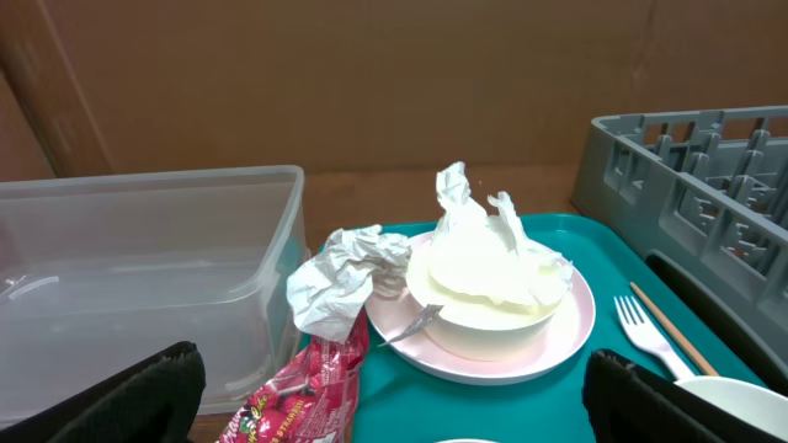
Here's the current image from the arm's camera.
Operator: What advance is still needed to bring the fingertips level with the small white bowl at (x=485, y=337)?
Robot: 13.2 cm.
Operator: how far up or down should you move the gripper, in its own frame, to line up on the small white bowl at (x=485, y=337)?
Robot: 11.1 cm down.
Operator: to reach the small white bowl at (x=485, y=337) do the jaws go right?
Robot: Yep.
